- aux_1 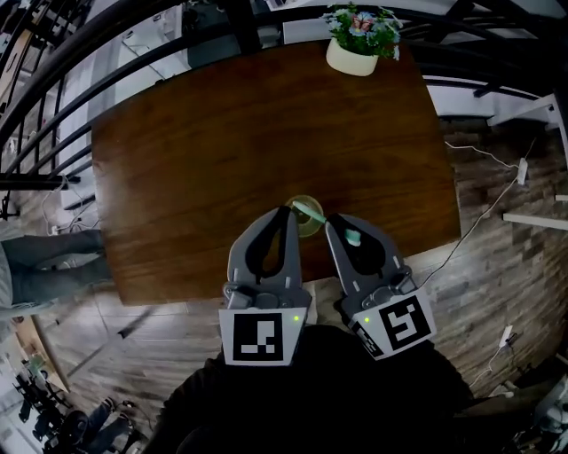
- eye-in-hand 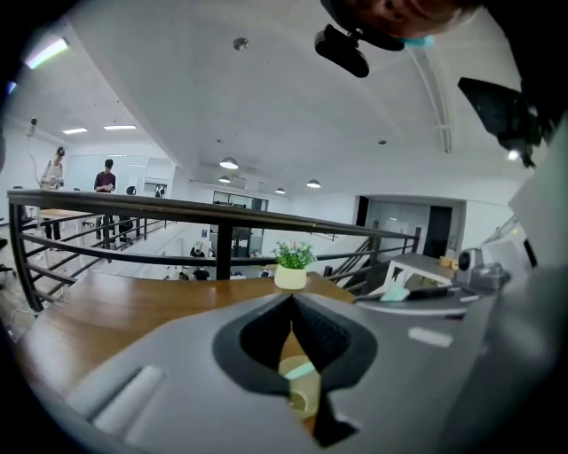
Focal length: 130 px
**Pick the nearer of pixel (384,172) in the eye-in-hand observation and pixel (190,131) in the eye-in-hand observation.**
pixel (190,131) in the eye-in-hand observation

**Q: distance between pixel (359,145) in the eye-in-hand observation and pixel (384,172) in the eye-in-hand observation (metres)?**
approx. 1.18 meters

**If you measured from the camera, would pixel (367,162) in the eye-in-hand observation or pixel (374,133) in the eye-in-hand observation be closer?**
pixel (374,133) in the eye-in-hand observation

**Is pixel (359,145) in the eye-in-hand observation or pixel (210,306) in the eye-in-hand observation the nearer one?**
pixel (210,306) in the eye-in-hand observation

